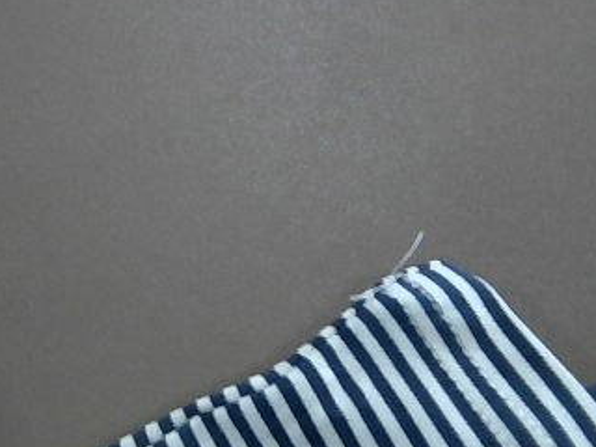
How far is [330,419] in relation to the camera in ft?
0.631

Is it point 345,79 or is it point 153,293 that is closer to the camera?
point 153,293

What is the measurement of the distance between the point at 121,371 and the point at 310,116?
0.271 feet

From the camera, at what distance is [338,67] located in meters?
0.235

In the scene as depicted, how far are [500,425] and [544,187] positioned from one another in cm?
6.2

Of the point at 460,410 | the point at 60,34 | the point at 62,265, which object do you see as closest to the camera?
the point at 460,410

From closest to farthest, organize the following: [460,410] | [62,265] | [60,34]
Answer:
[460,410] → [62,265] → [60,34]

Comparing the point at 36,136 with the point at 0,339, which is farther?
the point at 36,136

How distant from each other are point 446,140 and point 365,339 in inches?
2.28

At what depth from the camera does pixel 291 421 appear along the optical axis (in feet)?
0.633

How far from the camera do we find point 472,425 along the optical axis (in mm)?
191

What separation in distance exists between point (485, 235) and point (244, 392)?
7.0cm

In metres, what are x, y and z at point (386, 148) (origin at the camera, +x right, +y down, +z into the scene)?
(0.022, -0.019, 0.225)

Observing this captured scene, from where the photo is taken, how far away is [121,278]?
0.699 feet

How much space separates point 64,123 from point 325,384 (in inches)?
3.98

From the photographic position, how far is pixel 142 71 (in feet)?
0.777

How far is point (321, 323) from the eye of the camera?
20.8cm

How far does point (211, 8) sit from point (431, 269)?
9.7 centimetres

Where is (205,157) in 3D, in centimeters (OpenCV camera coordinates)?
(-2.4, -1.7, 22.6)

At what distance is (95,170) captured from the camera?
22.5 centimetres

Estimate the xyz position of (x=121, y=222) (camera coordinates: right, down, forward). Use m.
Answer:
(-0.045, 0.000, 0.219)

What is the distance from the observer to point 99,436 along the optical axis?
0.649ft

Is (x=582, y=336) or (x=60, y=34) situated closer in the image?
(x=582, y=336)
